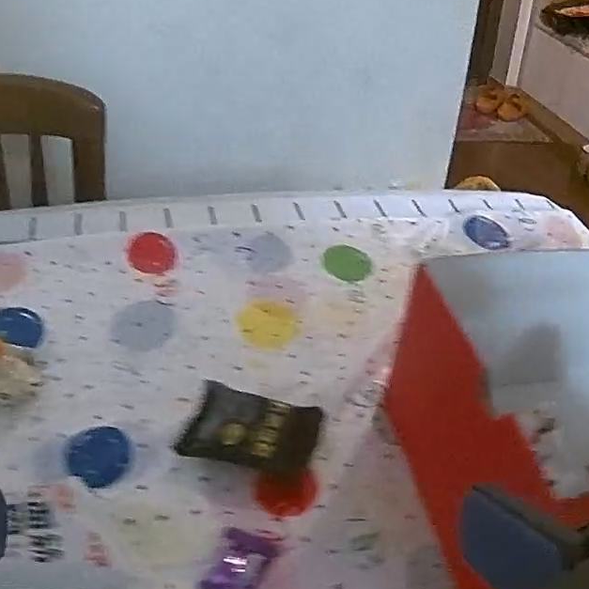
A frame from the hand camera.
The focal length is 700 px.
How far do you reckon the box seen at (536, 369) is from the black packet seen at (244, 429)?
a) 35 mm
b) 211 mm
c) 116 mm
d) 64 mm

b

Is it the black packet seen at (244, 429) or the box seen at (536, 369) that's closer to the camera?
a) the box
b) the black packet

b

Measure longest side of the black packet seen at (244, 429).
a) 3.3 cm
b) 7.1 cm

b

